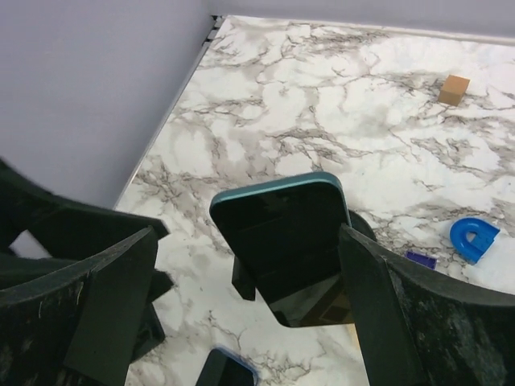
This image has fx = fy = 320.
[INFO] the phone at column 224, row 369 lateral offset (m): 0.038 left
